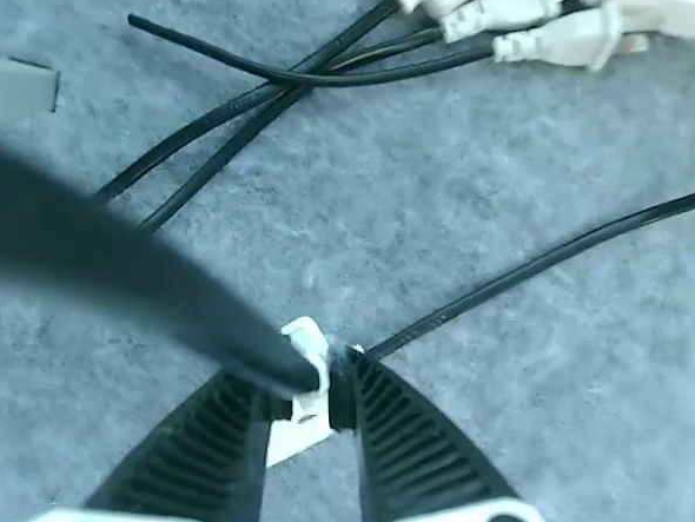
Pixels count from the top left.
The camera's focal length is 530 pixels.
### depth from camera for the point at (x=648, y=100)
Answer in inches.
About 7.5 inches.

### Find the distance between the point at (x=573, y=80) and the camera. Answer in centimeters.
The point at (x=573, y=80) sits about 18.9 centimeters away.

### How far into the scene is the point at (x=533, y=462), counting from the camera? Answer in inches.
7.4 inches or so.

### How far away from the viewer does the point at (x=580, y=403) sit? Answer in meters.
Depth: 0.188 meters.

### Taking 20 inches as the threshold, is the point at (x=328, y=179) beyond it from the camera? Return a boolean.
false

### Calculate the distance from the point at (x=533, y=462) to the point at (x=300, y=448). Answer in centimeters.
8.2 centimeters

